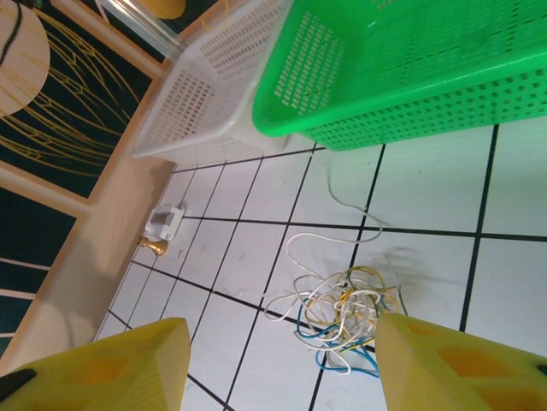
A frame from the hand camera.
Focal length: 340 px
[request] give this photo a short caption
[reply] loose wires and plastic baskets on white tiles
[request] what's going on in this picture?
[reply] a gripper with yellow fingers is over a white tiled surface with a messy bundle of thin wires, a green plastic basket and a white one, and a small white and brass-coloured item off to the side.
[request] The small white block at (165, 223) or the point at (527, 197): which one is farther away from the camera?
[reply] The small white block at (165, 223).
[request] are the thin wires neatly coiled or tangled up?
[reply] they're tangled up in a loose, messy bundle.
